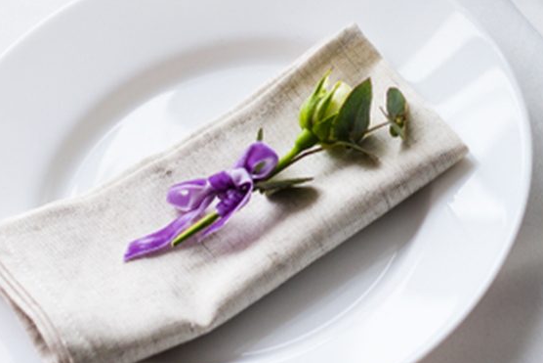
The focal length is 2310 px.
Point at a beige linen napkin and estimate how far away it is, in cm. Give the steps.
Position in the image: (221, 265)
Opposite edges: (20, 318), (432, 111)
Size in pixels = √((432 - 20)² + (318 - 111)²) = 461 px
Physical size ≈ 17.6 cm
Depth = focal length × physical size / size in pixels = 2310 × 17.6 / 461 = 88.2 cm
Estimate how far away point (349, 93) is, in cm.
91.9
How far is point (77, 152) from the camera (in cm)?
94.2
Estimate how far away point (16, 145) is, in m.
0.935
